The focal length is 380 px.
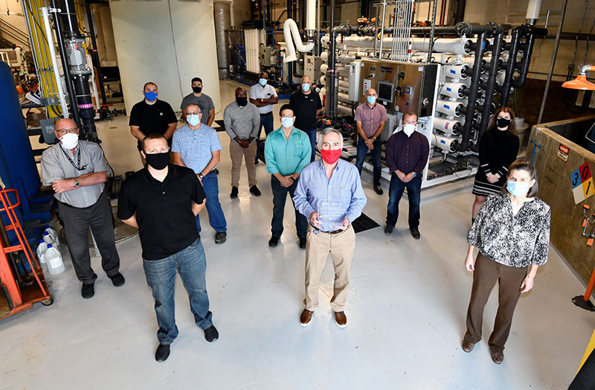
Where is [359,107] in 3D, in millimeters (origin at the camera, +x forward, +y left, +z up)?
(5914, -963, 1355)

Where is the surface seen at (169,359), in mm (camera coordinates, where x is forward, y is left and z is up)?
(3041, 1023, -1308)

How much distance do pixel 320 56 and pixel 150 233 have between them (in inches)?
376

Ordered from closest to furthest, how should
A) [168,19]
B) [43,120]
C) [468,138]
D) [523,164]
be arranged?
[523,164] → [43,120] → [468,138] → [168,19]

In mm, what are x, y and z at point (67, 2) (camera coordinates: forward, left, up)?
(3982, 2404, 2008)

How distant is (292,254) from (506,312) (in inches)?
90.5

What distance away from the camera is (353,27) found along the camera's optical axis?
28.3 feet

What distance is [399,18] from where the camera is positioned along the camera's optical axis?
6.24 metres

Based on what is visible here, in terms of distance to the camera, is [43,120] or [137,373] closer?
[137,373]

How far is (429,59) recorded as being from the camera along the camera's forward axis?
5773 millimetres

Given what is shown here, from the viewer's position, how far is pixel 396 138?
15.0 ft

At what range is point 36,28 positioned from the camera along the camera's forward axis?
5738 millimetres

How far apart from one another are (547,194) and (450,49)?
3.08 m

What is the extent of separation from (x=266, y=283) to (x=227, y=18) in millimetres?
18809

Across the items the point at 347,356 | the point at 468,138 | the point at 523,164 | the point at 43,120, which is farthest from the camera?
the point at 468,138

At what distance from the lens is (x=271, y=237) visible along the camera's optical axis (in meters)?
4.86

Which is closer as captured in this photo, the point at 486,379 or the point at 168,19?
the point at 486,379

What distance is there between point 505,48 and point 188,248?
6.48 metres

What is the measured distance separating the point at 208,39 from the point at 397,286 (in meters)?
9.96

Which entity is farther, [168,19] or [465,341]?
[168,19]

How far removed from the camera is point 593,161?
3988 mm

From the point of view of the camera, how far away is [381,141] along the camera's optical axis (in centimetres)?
609

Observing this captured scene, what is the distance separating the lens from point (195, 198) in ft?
9.18
